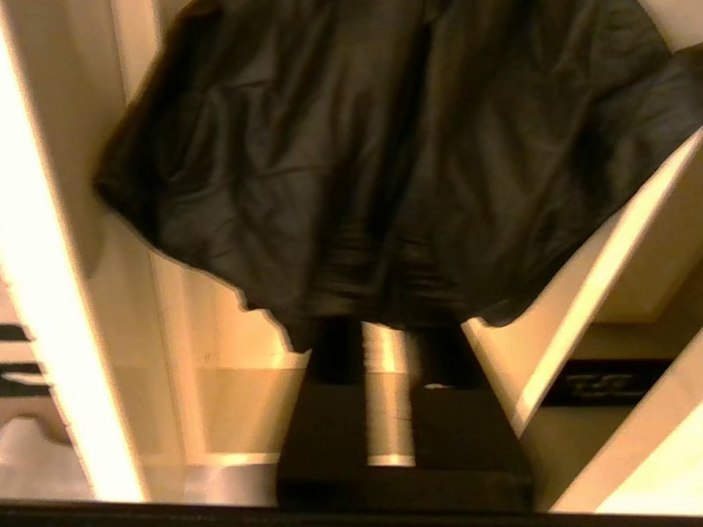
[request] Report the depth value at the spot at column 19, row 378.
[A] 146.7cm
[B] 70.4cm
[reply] B
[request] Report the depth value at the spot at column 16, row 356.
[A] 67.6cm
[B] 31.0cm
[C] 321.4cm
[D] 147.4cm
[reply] A
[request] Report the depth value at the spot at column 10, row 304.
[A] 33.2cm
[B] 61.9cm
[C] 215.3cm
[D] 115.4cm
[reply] B
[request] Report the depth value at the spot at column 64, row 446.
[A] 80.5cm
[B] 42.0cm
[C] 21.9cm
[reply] A
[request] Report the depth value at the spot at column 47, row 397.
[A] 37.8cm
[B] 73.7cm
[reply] B
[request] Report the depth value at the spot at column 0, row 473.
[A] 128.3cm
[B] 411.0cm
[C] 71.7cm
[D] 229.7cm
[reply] C
